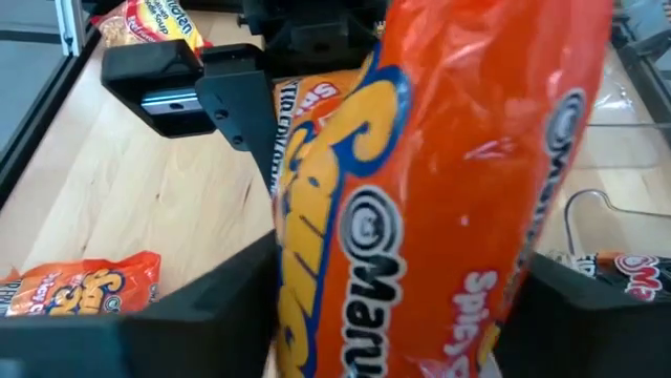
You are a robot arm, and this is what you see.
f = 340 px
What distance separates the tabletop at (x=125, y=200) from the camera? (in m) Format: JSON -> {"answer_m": 0.328}
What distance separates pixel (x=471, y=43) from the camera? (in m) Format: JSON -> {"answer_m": 0.048}
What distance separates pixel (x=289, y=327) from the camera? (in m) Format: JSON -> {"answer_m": 0.075}
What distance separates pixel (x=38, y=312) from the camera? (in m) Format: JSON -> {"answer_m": 0.239}
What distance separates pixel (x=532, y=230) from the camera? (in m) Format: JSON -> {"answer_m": 0.060}
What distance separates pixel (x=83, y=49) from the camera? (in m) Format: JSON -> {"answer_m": 0.426}
